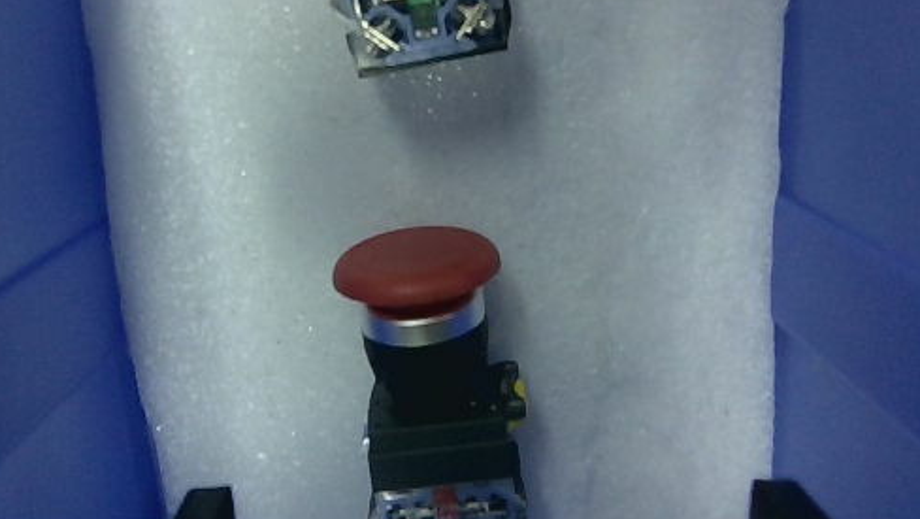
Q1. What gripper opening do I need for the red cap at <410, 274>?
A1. 0.036 m

